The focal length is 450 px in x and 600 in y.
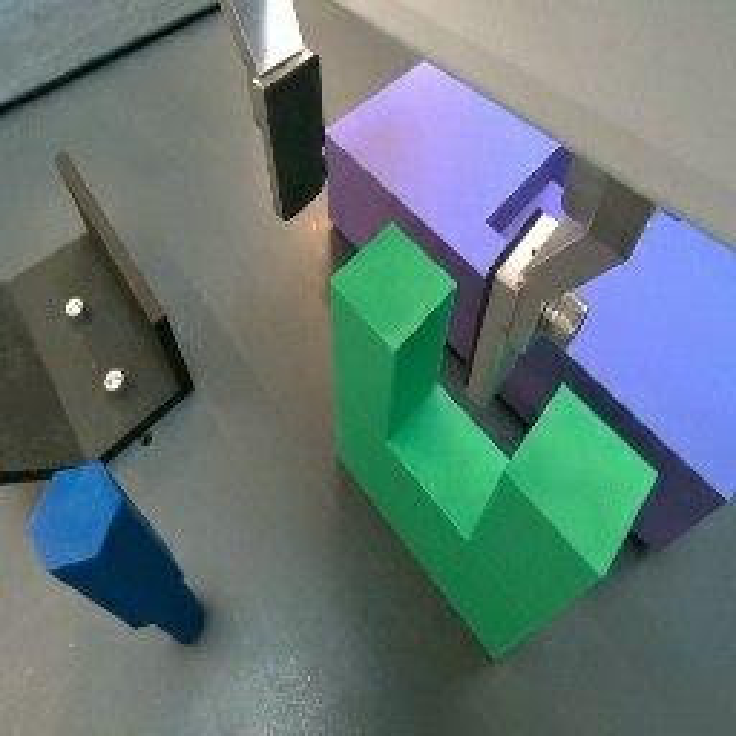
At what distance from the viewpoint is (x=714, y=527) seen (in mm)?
216

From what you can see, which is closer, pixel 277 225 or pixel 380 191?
pixel 380 191

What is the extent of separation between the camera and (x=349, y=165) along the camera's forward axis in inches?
9.94

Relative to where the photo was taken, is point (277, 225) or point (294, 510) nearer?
point (294, 510)

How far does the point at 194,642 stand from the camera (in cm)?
19.2

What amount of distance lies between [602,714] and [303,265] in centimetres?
23.0

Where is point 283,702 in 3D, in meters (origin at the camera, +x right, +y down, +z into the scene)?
(-0.031, 0.103, 0.183)

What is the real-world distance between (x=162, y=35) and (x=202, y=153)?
14.2 centimetres

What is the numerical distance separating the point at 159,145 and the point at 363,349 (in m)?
0.268

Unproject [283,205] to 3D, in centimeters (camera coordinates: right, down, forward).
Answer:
(-2.4, -3.8, 13.8)

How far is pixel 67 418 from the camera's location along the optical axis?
0.228m

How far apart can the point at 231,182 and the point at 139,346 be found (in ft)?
0.388

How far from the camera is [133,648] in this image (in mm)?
190

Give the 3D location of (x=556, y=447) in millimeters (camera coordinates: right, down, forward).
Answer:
(54, 16, 122)

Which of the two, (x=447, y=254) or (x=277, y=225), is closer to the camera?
(x=447, y=254)

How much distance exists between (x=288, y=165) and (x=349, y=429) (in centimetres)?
9.4

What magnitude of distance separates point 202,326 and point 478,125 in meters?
0.185

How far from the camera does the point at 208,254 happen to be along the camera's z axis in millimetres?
289

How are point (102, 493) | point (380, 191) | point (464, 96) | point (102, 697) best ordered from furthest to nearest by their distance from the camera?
1. point (464, 96)
2. point (380, 191)
3. point (102, 697)
4. point (102, 493)

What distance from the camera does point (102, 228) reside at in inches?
8.94

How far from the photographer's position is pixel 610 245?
0.293ft

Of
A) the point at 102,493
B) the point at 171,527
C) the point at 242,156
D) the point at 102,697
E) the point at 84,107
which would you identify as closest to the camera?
the point at 102,493

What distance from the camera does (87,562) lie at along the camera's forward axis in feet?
0.357
